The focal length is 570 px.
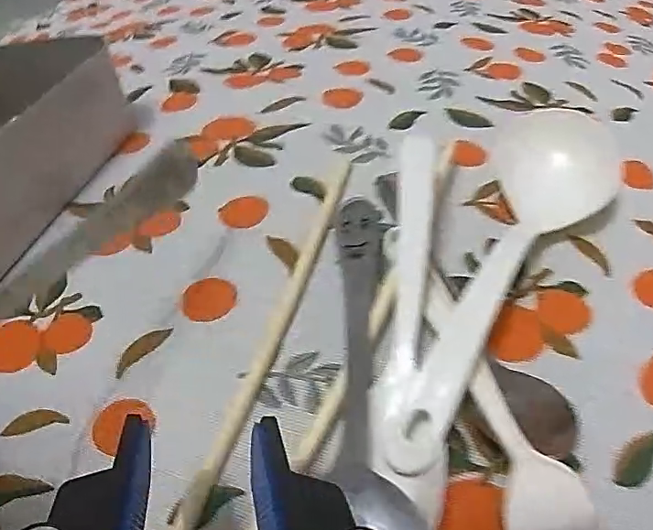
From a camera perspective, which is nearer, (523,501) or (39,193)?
(523,501)

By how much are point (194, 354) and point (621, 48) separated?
1.173 ft

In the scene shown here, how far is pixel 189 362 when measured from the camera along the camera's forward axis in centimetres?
18.1

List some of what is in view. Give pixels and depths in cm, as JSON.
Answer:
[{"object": "white plastic fork", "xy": [555, 502], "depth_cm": 11.9}, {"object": "pale chopstick", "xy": [262, 355], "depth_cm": 18.1}, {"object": "big white ladle", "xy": [555, 178], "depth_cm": 21.6}]

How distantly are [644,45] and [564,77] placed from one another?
0.379ft

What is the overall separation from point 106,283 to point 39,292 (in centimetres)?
3.0

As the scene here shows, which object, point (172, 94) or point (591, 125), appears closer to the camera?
point (591, 125)

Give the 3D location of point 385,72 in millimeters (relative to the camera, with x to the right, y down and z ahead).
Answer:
(38, -112, 319)

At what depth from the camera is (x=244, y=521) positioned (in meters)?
0.14

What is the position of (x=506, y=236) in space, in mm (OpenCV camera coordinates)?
(61, -10, 183)

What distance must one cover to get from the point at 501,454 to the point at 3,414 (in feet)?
0.54

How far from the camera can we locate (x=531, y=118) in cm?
23.3

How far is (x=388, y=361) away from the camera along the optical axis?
0.544 feet

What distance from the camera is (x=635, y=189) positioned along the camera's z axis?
0.23m

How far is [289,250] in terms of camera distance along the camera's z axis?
21.6 cm

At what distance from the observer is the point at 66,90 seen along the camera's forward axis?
0.764ft

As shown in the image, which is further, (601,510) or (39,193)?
(39,193)

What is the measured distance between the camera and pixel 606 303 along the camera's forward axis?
0.19m
